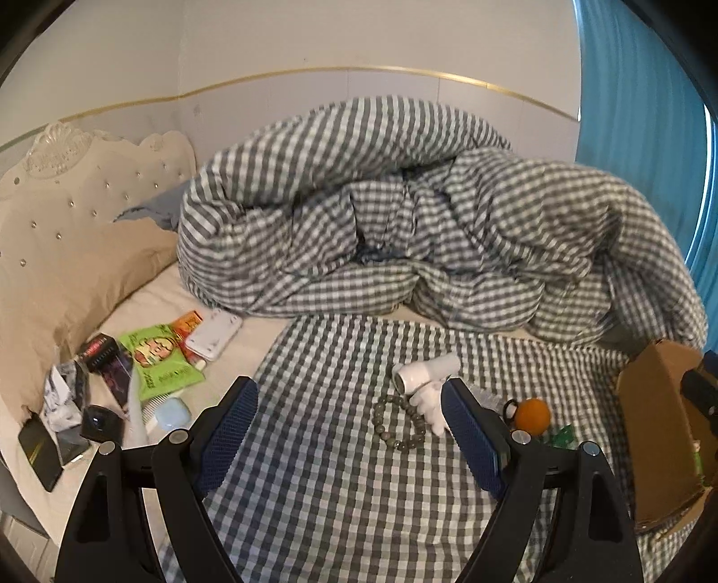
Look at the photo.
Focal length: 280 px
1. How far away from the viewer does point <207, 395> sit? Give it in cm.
In camera coordinates, point <207, 395> has a depth of 35.4 centimeters.
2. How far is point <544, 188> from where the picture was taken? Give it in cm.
The estimated depth of point <544, 188> from the camera is 32.0 centimeters.
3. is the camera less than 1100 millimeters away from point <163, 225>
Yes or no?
Yes
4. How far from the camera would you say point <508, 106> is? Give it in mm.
The range from the camera to point <508, 106> is 832 millimeters.
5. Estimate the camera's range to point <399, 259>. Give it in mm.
The distance between the lens and point <399, 259> is 484 millimeters.
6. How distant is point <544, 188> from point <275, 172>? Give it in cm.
Straight-line distance, point <275, 172> to point <544, 188>: 39.8 centimeters.
